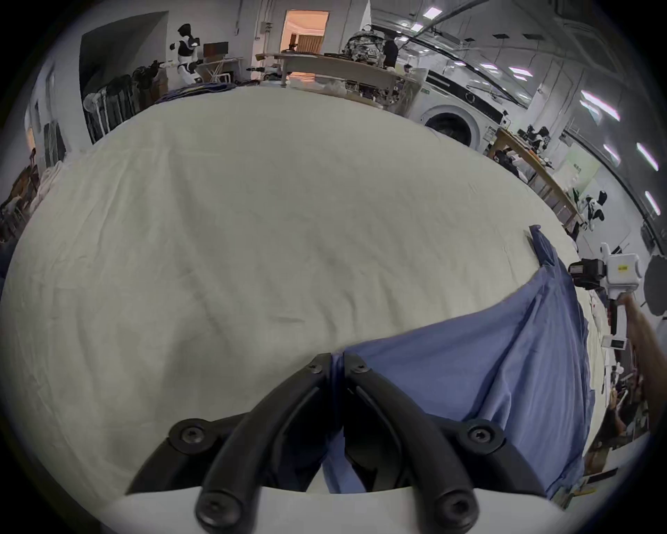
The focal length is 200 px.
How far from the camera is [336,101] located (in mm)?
471

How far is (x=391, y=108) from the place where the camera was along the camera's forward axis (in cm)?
104.8

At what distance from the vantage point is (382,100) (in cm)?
110.2

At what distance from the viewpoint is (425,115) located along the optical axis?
88.0 centimetres
